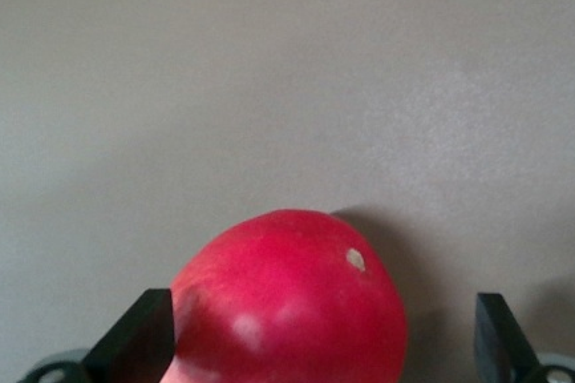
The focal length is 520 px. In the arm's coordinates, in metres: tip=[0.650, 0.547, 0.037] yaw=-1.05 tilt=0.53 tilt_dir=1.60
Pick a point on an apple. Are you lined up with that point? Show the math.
Apple: pixel (288, 321)
Going straight down, the gripper lands at: (330, 303)
Offset right in the picture ≈ 0.001 m
Offset up in the picture ≈ 0.000 m
Picture right, in the arm's axes = (cos(yaw), sin(yaw)) = (cos(-1.05), sin(-1.05)) = (0.498, -0.867)
Picture up, in the arm's axes = (-sin(yaw), cos(yaw)) = (0.867, 0.498)
Move = offset right · picture right + offset up · picture up = 0.001 · (0.498, -0.867) + 0.000 · (0.867, 0.498) = (0.000, -0.001) m
New position = tip + move = (0.650, 0.547) + (0.000, -0.001) = (0.650, 0.546) m
Length of the move = √(0.000² + (-0.001)²) = 0.001 m
Lined up (within 0.02 m)? 0.001 < 0.02, so yes
